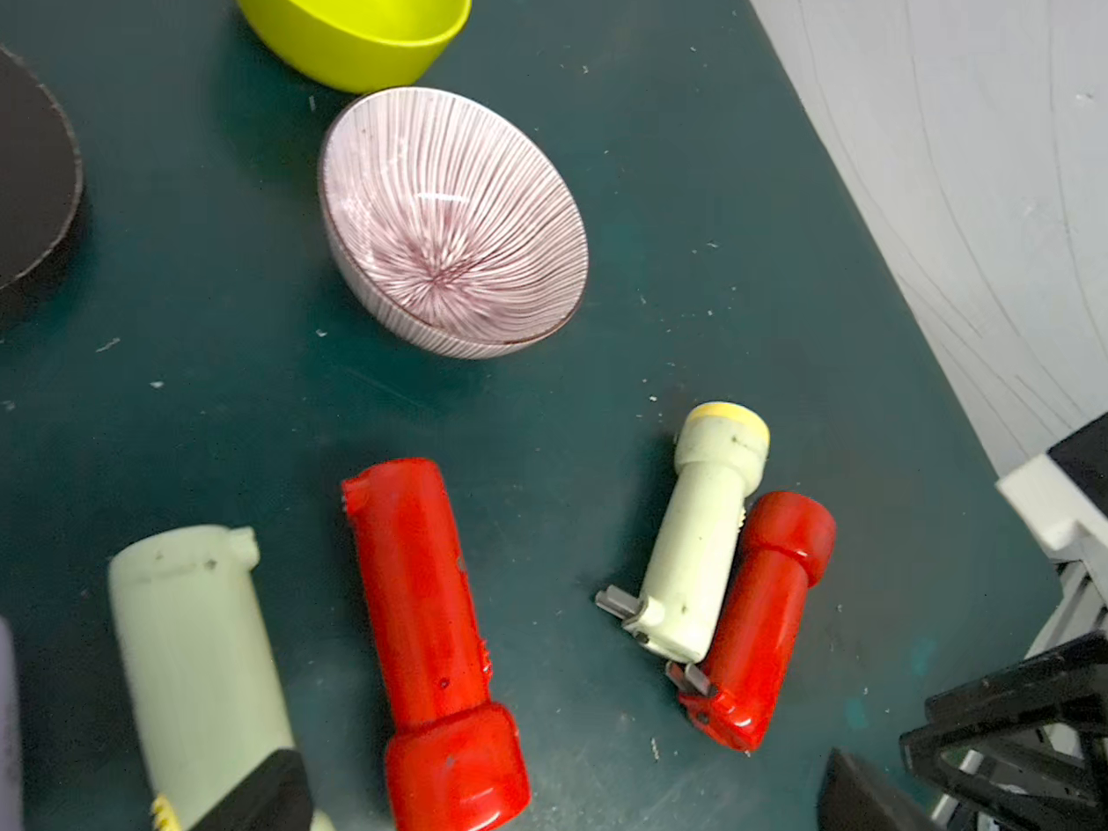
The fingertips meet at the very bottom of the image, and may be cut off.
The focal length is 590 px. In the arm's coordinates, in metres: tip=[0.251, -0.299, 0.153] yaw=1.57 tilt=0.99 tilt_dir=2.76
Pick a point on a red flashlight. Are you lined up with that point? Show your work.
Red flashlight: at (459, 791)
Going straight down, the gripper lands at: (364, 757)
Gap right in the picture ~ 0.023 m
Gap up in the picture ~ -0.009 m
Picture right, in the arm's axes = (cos(yaw), sin(yaw)) = (cos(1.57), sin(1.57)) = (0.001, 1.000)
Picture up, in the arm's axes = (-sin(yaw), cos(yaw)) = (-1.000, 0.001)
Move = gap right * picture right + gap up * picture up = 0.023 * (0.001, 1.000) + (-0.009) * (-1.000, 0.001) = (0.009, 0.023) m
New position = tip + move = (0.251, -0.299) + (0.009, 0.023) = (0.260, -0.276) m
Length of the move = sqrt(0.009**2 + 0.023**2) = 0.025 m
Lined up (within 0.02 m)? 0.025 >= 0.02, so no
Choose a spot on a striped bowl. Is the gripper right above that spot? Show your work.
Striped bowl: at (447, 201)
Going straight down, the gripper lands at: (364, 757)
Gap right in the picture ~ 0.003 m
Gap up in the picture ~ 0.222 m
Picture right, in the arm's axes = (cos(yaw), sin(yaw)) = (cos(1.57), sin(1.57)) = (0.001, 1.000)
Picture up, in the arm's axes = (-sin(yaw), cos(yaw)) = (-1.000, 0.001)
Move = gap right * picture right + gap up * picture up = 0.003 * (0.001, 1.000) + 0.222 * (-1.000, 0.001) = (-0.222, 0.003) m
New position = tip + move = (0.251, -0.299) + (-0.222, 0.003) = (0.029, -0.296) m
Length of the move = sqrt((-0.222)**2 + 0.003**2) = 0.222 m
Lined up (within 0.02 m)? 0.222 >= 0.02, so no
